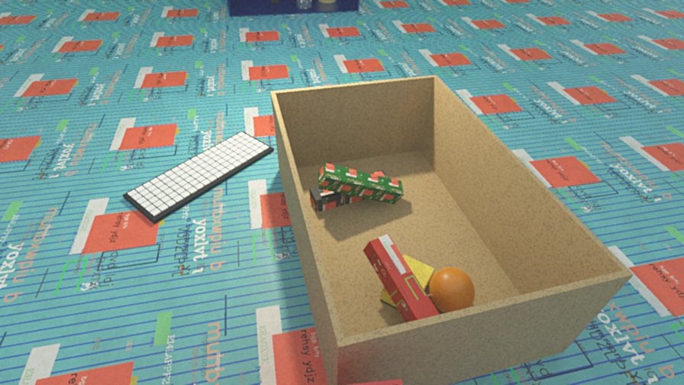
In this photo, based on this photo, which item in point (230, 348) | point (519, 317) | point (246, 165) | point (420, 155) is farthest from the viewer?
point (420, 155)

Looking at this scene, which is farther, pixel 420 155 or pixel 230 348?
pixel 420 155

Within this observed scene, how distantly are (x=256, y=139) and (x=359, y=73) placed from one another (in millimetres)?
554

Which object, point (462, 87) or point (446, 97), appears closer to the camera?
point (446, 97)

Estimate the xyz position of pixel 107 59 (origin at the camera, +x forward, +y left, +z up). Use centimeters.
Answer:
(146.0, 89.6, 50.9)

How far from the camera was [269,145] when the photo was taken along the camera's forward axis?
1070mm

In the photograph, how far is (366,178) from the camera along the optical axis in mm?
848

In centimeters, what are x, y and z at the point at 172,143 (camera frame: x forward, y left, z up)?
(106.6, 47.2, 13.7)

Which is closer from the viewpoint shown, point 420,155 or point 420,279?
point 420,279

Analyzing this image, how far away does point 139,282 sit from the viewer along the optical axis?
2.393 ft

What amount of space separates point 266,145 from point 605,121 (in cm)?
106.1

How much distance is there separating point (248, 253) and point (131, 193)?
33.5 centimetres

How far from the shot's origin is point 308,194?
3.018 feet

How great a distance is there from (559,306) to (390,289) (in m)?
0.25

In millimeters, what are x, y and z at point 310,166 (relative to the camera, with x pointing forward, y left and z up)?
(1001, 83, 69)

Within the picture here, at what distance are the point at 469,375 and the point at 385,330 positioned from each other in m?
0.26

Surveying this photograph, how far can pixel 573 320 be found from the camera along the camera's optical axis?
558 mm

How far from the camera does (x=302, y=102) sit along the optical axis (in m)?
0.87

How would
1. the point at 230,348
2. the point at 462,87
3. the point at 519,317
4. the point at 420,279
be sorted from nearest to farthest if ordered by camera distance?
1. the point at 519,317
2. the point at 230,348
3. the point at 420,279
4. the point at 462,87

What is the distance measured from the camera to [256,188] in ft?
3.07

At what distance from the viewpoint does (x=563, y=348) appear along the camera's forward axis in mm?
636

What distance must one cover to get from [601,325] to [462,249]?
0.884 feet

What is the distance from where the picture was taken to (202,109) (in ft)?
3.95
